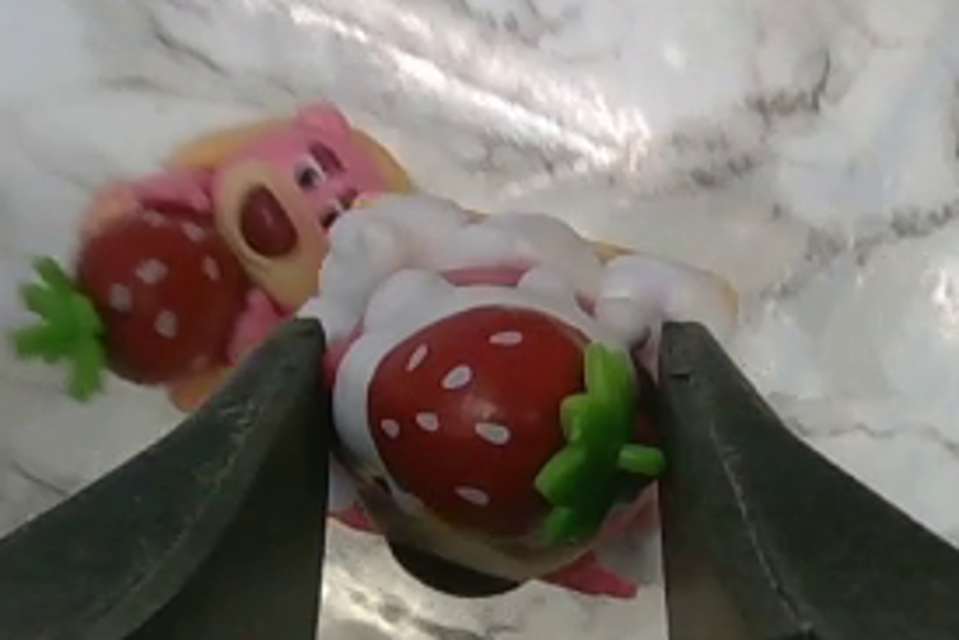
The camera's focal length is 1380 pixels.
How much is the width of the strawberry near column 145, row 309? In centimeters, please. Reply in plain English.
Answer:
The breadth of the strawberry near column 145, row 309 is about 3.5 cm.
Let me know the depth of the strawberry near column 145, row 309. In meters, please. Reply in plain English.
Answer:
The distance from the camera to the strawberry near column 145, row 309 is 0.227 m.
